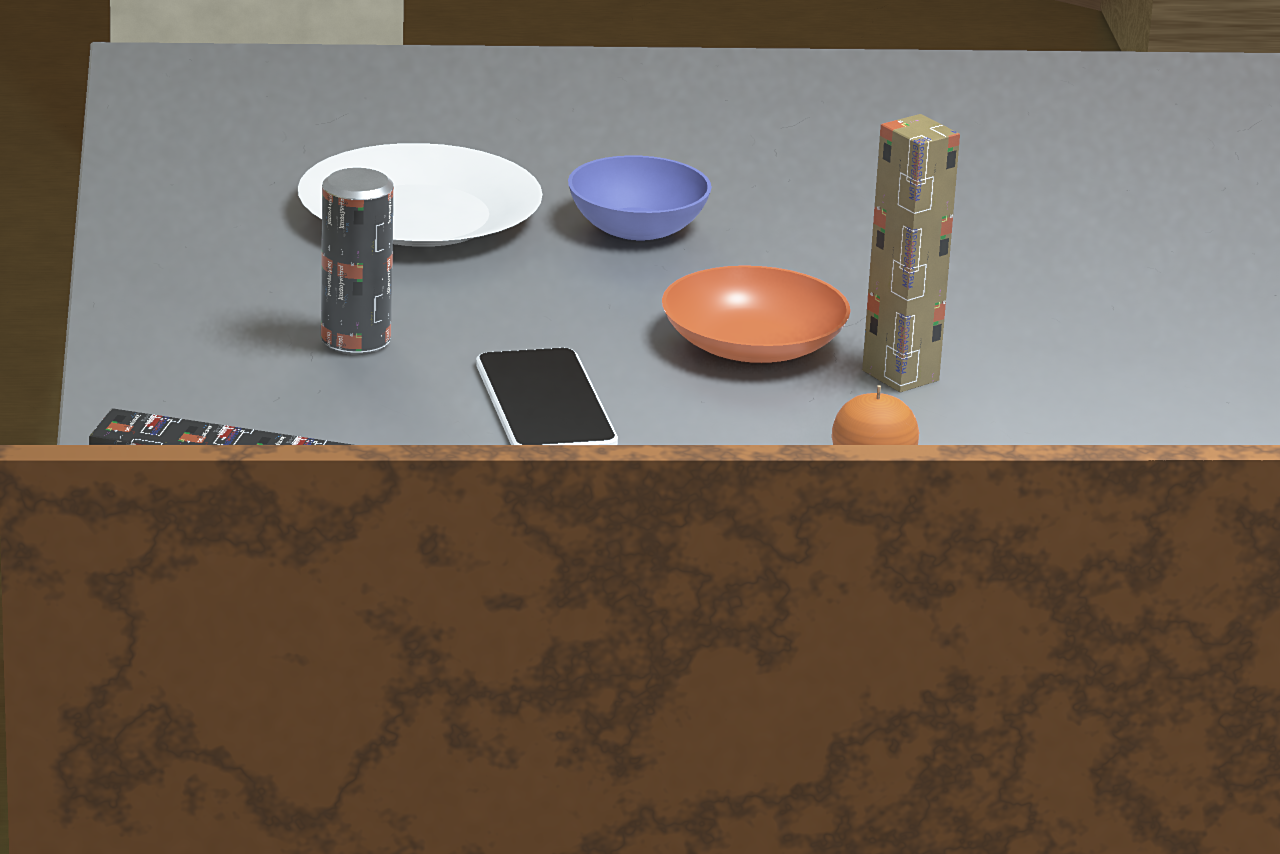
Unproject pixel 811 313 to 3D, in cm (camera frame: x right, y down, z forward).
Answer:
(13.2, -8.7, 322.8)

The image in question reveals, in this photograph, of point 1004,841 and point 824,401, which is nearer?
point 1004,841

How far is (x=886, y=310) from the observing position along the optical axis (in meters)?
3.127

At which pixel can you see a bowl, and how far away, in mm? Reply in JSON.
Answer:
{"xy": [639, 195], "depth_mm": 3420}

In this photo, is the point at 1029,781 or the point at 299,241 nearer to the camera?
the point at 1029,781

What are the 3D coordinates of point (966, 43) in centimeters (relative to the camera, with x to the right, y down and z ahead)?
(46.3, -54.4, 594.9)

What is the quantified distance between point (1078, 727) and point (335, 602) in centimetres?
46.7

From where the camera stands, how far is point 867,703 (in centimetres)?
256.5

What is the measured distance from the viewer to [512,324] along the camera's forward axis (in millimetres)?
3216

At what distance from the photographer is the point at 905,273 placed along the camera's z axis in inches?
121.98

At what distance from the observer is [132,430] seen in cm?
294.6

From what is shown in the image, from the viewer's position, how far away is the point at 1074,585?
8.333ft

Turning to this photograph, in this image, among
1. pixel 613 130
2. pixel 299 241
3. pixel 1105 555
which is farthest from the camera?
pixel 613 130

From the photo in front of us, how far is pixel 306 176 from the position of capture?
3396 mm

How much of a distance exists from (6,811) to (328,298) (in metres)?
1.070

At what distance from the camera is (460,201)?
3.411 meters

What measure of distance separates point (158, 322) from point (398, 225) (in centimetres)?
25.7

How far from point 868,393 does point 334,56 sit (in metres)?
0.770
